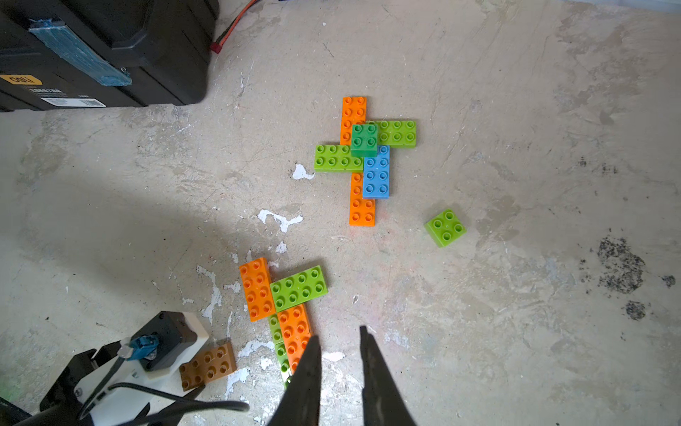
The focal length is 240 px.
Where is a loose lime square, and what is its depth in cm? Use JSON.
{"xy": [444, 227], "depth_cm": 27.6}
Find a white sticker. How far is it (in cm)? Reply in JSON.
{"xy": [70, 101], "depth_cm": 36.5}
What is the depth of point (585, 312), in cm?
26.2
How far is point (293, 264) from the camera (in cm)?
30.6
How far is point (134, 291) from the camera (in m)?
0.321
